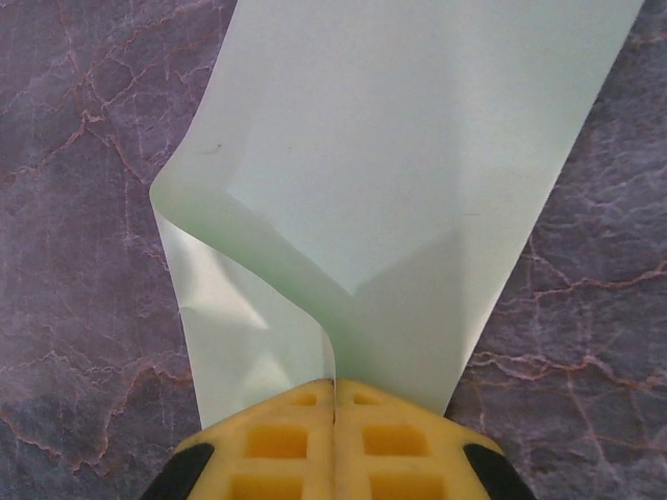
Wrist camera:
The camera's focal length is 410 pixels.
distance camera the paper at (416, 156)
Tell me briefly.
It's roughly 89 mm from the lens.

Where along the depth axis is the spot at pixel (513, 401), counting from the camera? Tell me briefly.
78 mm from the camera.

Find the real distance, not the image one, between the spot at pixel (612, 436) and the paper at (416, 156). Tell me briefly.
Around 64 mm.

I'm trying to figure out how much farther back the spot at pixel (240, 246) is than the spot at pixel (628, 165). Any idea? Tell me briefly.
41 mm, approximately.

how far the spot at pixel (408, 311) from the spot at pixel (628, 165)
Tell me briefly.
49 mm

